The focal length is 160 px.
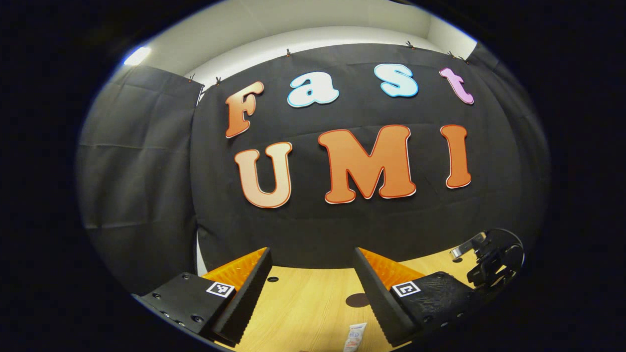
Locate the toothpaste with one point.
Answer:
[354,339]

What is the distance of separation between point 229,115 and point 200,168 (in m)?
0.380

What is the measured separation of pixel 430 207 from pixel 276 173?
26.84 inches

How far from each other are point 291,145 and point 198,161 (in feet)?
1.916

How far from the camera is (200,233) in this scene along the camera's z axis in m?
0.722

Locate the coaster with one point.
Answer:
(356, 298)

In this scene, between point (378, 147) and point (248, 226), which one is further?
point (248, 226)

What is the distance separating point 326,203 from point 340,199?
60 millimetres

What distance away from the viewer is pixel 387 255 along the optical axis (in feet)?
1.856

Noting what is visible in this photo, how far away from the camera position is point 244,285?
7.2 cm

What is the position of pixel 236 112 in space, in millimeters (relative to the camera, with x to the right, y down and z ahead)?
(-407, -391, 724)

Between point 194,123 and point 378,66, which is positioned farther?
point 194,123

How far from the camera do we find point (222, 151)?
0.763 metres

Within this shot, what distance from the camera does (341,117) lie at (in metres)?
0.596

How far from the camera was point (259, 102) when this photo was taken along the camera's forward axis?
2.272 ft

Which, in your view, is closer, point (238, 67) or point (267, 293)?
point (267, 293)

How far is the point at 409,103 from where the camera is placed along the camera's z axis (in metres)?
0.519

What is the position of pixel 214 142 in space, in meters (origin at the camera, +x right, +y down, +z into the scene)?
(-0.556, -0.221, 0.760)

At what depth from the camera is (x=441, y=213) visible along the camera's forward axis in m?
0.507
